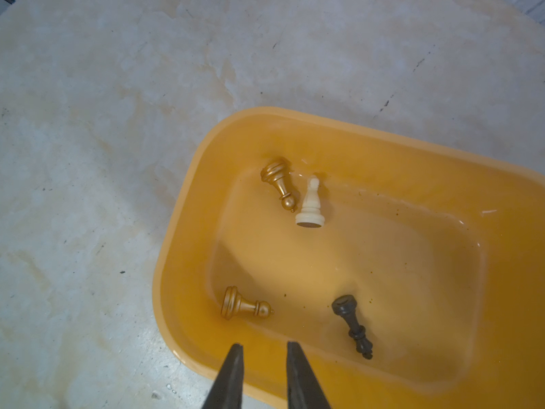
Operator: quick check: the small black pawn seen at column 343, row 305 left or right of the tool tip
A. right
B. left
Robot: A. right
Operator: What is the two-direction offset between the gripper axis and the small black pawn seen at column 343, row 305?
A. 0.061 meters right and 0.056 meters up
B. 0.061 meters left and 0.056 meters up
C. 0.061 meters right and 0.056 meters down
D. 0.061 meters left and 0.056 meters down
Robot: C. 0.061 meters right and 0.056 meters down
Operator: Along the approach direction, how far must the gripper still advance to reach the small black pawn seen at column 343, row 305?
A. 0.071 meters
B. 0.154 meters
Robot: A. 0.071 meters
